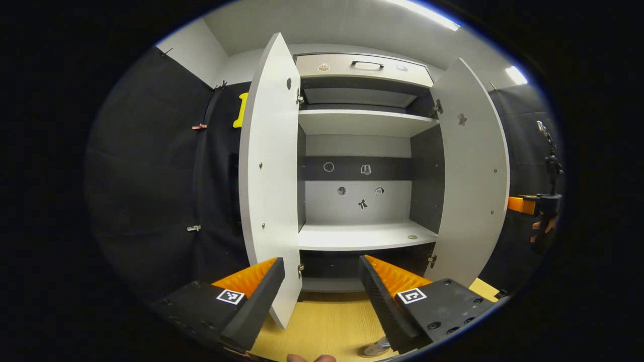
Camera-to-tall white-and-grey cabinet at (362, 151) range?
around 0.707 meters

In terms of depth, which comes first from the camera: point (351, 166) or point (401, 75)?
point (401, 75)

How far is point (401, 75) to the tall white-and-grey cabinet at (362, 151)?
around 0.423 meters

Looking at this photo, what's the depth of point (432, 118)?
around 0.442 meters

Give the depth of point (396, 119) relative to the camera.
around 0.475 meters

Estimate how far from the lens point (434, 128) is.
around 0.463 meters

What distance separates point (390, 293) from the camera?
around 0.072 meters

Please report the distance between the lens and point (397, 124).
around 0.519 meters

